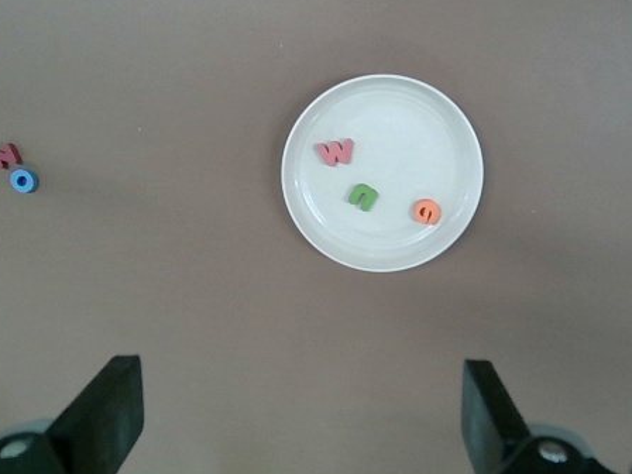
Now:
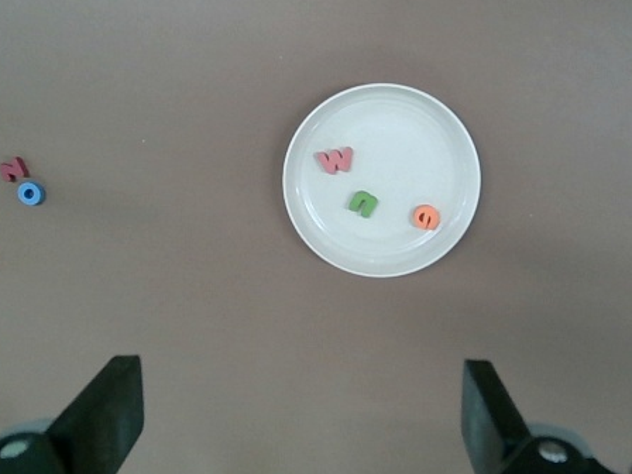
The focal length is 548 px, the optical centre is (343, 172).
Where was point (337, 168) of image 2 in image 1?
[337, 160]
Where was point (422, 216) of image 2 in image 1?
[423, 210]
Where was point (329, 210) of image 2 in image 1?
[328, 203]
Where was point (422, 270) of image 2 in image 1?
[422, 265]
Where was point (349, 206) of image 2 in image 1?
[348, 199]
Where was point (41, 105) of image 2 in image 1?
[35, 90]
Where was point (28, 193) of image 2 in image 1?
[21, 181]
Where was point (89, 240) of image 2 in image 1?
[83, 229]
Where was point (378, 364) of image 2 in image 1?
[375, 359]
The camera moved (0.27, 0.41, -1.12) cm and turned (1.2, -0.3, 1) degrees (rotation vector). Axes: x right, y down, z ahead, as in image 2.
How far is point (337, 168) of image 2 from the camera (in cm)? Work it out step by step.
Match in image 1: (337, 160)
Lens distortion: small
Corrected for the turn = (337, 160) rotated by (-1.2, 0.3, -1) degrees = (340, 172)
Disparity in y = 172 - 168 = 4 px, too small to triangulate
Depth ≈ 56.3 cm
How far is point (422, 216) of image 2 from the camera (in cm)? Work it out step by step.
Match in image 1: (423, 210)
Lens distortion: small
Corrected for the turn = (423, 210) rotated by (-1.2, 0.3, -1) degrees = (427, 220)
Disparity in x = 427 - 422 = 5 px, too small to triangulate
Depth ≈ 56.8 cm
